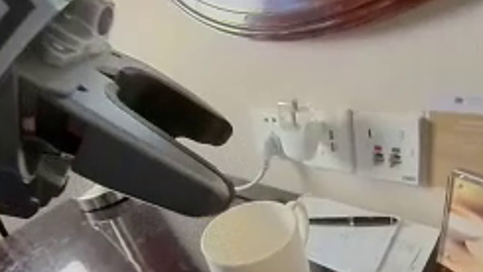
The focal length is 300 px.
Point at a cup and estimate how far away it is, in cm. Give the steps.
Pixel: (265, 231)
Edges: (209, 268), (307, 262)
Span in pixels = √((307 − 209)² + (268 − 262)²) = 98 px
Actual span ≈ 7.7 cm
Depth = focal length × actual span ÷ span in pixels = 300 × 7.7 ÷ 98 = 23.6 cm
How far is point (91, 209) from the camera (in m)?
0.563
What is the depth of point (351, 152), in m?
0.392
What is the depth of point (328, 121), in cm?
39.3
